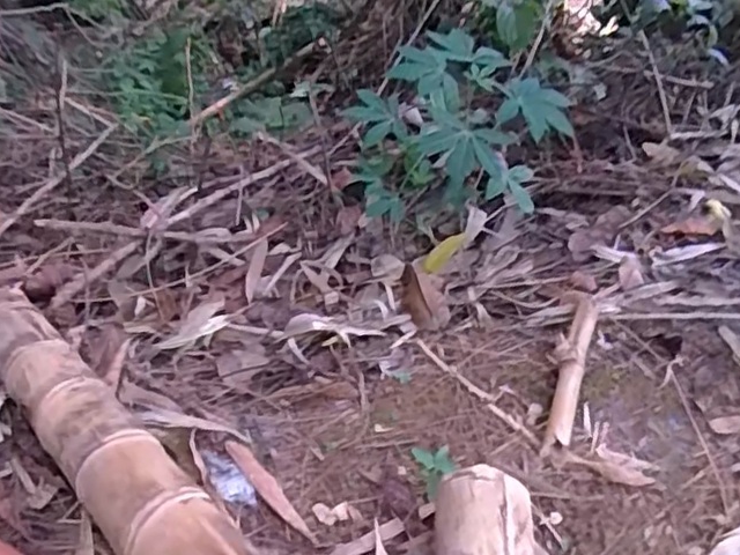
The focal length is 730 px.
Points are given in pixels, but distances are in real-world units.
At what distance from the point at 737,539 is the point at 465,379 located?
318 mm

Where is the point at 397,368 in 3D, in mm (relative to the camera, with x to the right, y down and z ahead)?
(33, 111, 897)

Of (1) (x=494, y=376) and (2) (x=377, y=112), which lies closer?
(1) (x=494, y=376)

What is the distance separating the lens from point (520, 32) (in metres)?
1.38

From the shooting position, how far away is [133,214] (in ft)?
4.56

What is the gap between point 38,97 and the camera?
72.49 inches

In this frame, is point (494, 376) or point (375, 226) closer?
point (494, 376)

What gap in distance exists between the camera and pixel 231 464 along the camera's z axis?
2.418 feet

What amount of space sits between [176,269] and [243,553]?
2.091ft

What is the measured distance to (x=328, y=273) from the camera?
3.724ft

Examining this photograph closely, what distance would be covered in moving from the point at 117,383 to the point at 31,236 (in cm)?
62.6

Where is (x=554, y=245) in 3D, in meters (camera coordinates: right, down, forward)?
(0.302, -0.052, 1.214)

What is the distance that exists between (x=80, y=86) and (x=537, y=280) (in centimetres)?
167.6

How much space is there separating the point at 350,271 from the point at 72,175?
622mm

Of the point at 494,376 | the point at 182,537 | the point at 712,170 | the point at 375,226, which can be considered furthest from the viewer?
the point at 712,170

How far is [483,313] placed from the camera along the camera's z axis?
40.25 inches

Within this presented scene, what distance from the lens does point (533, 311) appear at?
102.0 centimetres

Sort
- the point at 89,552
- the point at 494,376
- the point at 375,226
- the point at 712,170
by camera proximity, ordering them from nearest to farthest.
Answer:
the point at 89,552 < the point at 494,376 < the point at 375,226 < the point at 712,170

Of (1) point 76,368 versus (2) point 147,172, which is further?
(2) point 147,172

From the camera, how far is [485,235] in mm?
1222

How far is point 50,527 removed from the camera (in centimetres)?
68.1

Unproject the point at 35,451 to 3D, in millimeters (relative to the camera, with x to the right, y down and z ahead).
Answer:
(-344, 179, 742)

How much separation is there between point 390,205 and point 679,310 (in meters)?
0.45
